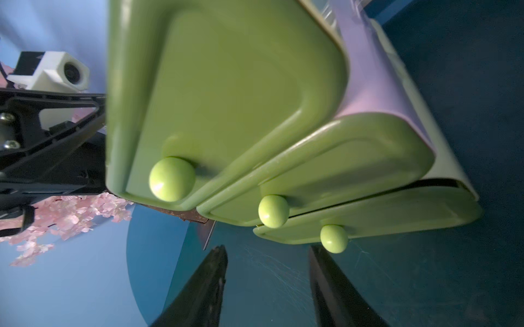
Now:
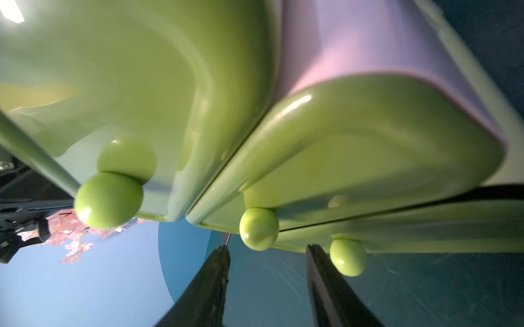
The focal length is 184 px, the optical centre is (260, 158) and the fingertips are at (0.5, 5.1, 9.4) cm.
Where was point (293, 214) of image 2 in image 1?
[300, 200]
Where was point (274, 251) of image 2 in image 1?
[260, 247]
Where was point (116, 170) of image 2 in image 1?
[182, 156]
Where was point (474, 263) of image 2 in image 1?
[417, 239]
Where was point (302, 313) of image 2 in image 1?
[288, 296]
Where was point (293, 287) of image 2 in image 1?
[279, 276]
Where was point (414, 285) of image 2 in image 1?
[379, 260]
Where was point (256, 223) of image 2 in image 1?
[275, 206]
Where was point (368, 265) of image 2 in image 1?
[346, 250]
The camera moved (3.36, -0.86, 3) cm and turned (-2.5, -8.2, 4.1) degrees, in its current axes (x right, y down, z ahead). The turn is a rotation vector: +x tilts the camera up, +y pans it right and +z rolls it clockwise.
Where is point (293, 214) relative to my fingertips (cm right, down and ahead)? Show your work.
In image 1: (300, 200)
Lens distortion: small
Without the rotation = (300, 200) rotated by (2.5, 8.2, -4.1) degrees = (331, 189)
Disparity in x = 331 - 293 = 38 px
Pixels from centre = 331 - 260 = 71 px
Depth = (focal length * move right - pixels from centre * move ahead) / disparity = (184 * 3.36 - 71 * 3) / 38 = (618.24 - 213) / 38 = 405.24 / 38 = 10.7 cm
Right of the camera ~ 1.9 cm
Down from the camera ~ 3.0 cm
From the fingertips = (right, down, depth) - fingertips = (1.9, 3.0, 10.7) - (0.5, 5.1, 9.4) = (1.4, -2.1, 1.3) cm
Would the fingertips close on that exact spot? no
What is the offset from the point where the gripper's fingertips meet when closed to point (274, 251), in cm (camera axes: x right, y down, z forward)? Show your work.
In image 1: (260, 247)
Lens distortion: small
Without the rotation = (260, 247) rotated by (2.5, 8.2, -4.1) degrees = (292, 237)
Disparity in x = 292 - 274 = 18 px
Pixels from centre = 292 - 260 = 32 px
Depth = (focal length * move right - pixels from centre * move ahead) / disparity = (184 * 3.36 - 32 * 3) / 18 = (618.24 - 96) / 18 = 522.24 / 18 = 29.0 cm
Right of the camera ~ 2.2 cm
Down from the camera ~ 13.7 cm
From the fingertips = (right, down, depth) - fingertips = (2.2, 13.7, 29.0) - (0.5, 5.1, 9.4) = (1.7, 8.6, 19.6) cm
Would the fingertips close on that exact spot? no
